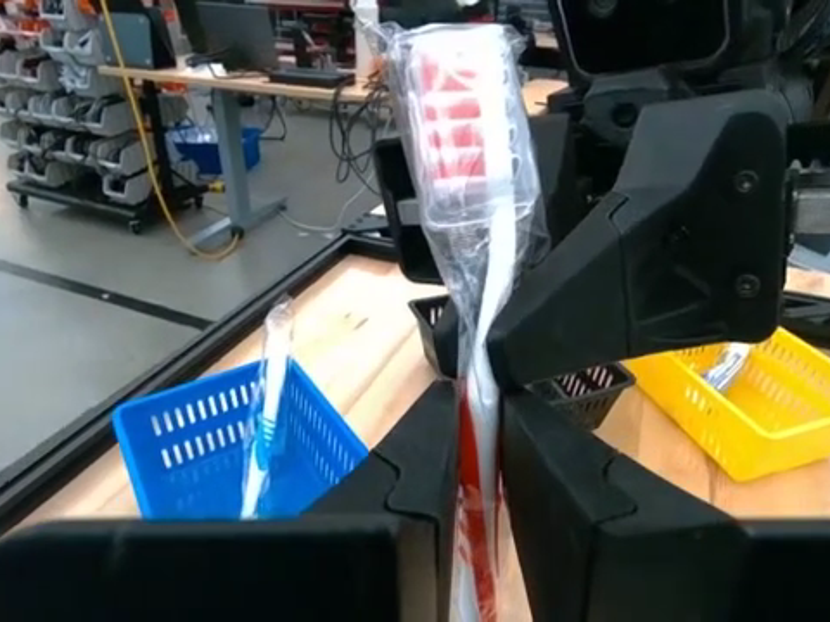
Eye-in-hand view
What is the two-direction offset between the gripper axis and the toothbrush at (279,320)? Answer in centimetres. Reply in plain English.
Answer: Aligning the claw with the toothbrush at (279,320) in the end effector's frame takes 11 cm left and 7 cm down.
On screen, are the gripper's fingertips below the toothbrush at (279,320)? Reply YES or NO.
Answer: YES.
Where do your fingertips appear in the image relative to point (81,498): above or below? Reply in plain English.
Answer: In the image, the fingertips are above point (81,498).
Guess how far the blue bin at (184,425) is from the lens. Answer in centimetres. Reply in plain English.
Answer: In camera coordinates, the blue bin at (184,425) has a depth of 36 cm.
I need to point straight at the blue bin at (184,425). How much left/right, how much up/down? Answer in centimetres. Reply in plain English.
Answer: The sideways and vertical offset from the gripper's axis to the blue bin at (184,425) is 17 cm left and 13 cm down.
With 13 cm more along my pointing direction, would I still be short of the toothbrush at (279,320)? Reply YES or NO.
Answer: YES.
